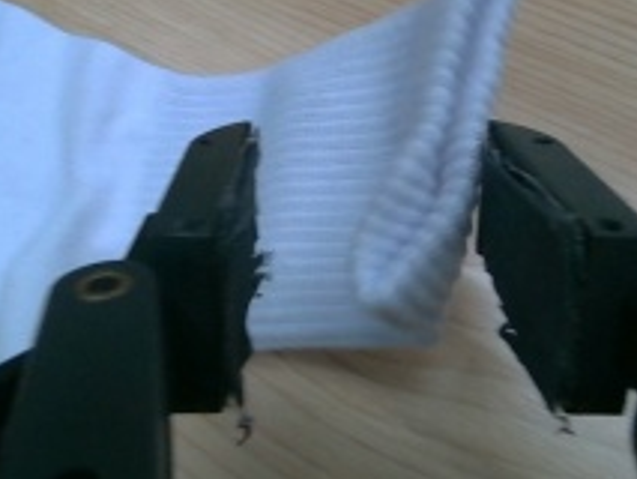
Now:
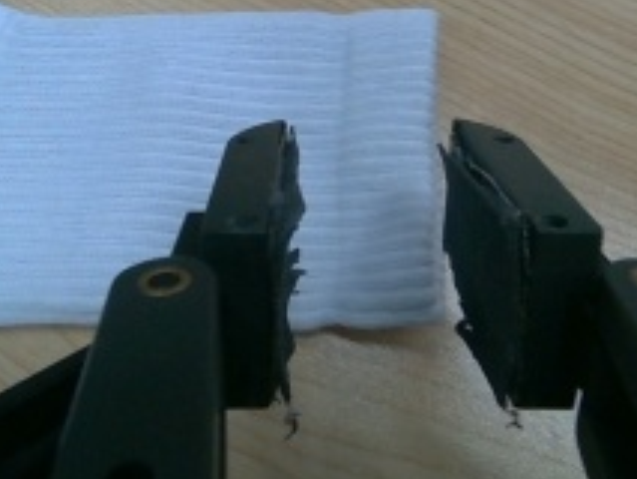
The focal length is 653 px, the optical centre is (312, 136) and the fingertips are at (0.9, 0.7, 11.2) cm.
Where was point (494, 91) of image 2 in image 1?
[625, 124]
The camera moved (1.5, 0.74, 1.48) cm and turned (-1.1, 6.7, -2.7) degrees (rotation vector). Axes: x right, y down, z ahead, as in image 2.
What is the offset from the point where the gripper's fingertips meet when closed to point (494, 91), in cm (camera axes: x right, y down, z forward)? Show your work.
Match in image 1: (625, 124)
Lens distortion: small
With the camera's turn undone = (625, 124) rotated by (1.1, -6.7, 2.7) degrees = (536, 125)
Parallax in x = 536 − 494 = 42 px
Pixels from centre = 536 − 312 = 224 px
Depth = (focal length × move right − pixels from centre × move ahead) ÷ parallax = (653 × 1.5 − 224 × 1.48) ÷ 42 = (979.5 − 331.52) ÷ 42 = 647.98 ÷ 42 = 15.4 cm
Right of the camera = (x − centre x) × depth ÷ focal length = (494 − 312) × 15.4 ÷ 653 = 4.3 cm
Down from the camera = (y − centre y) × depth ÷ focal length = (91 − 136) × 15.4 ÷ 653 = -1.1 cm
From the fingertips = (right, down, depth) − fingertips = (4.3, -1.1, 15.4) − (0.9, 0.7, 11.2) = (3.4, -1.8, 4.2) cm
Would closing now pinch that exact spot? no
